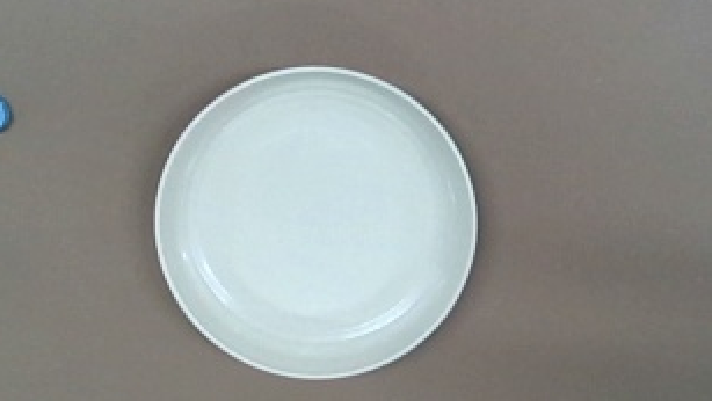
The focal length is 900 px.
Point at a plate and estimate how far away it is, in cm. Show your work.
Pixel: (314, 221)
Endpoints: (156, 223), (476, 223)
Span in pixels = 476 − 156 = 320 px
True span ≈ 19.9 cm
Depth = focal length × true span / span in pixels = 900 × 19.9 / 320 = 56.0 cm
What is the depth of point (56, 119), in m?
0.568
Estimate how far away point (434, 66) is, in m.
0.560
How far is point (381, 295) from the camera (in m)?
0.579
